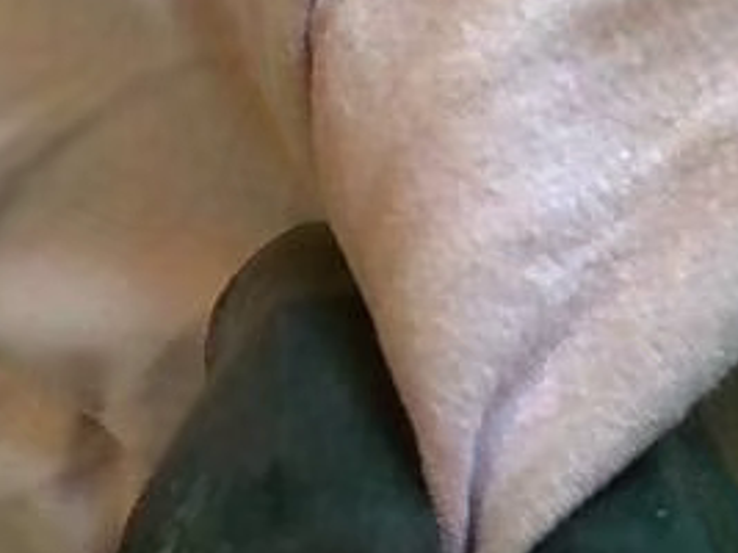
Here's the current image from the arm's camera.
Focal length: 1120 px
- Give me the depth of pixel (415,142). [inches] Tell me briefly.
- The depth of pixel (415,142) is 2.5 inches.
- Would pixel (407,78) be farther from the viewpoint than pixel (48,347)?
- no
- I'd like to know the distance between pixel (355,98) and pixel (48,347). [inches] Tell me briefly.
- distance from pixel (355,98) to pixel (48,347) is roughly 2.7 inches
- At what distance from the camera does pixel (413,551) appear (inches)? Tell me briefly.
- Looking through the camera, pixel (413,551) is about 2.1 inches away.
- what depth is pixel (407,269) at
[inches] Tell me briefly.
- From where the picture was taken, pixel (407,269) is about 2.4 inches away.
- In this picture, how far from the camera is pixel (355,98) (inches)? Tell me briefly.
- Pixel (355,98) appears at a camera distance of 2.6 inches.
